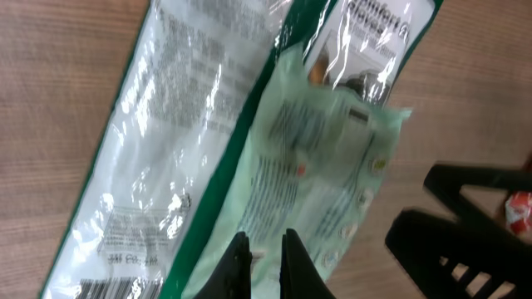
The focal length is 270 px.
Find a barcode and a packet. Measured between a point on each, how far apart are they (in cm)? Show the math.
Barcode: at (122, 287), depth ≈ 14.3 cm
Packet: at (200, 56), depth ≈ 12.3 cm
Difference across the image ≈ 12.6 cm
Depth difference = 14.3 − 12.3 = 2.0 cm
Distance = √(difference across the image² + depth difference²) = √(12.6² + 2.0²) = 12.8 cm
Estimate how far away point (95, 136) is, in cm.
11.8
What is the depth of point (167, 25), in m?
0.115
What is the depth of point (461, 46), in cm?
17.7
